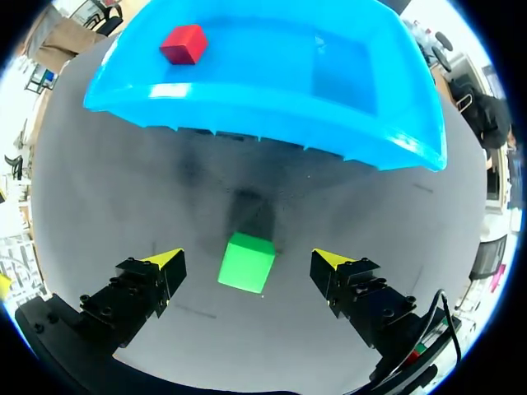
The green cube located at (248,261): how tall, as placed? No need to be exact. approximately 29 mm
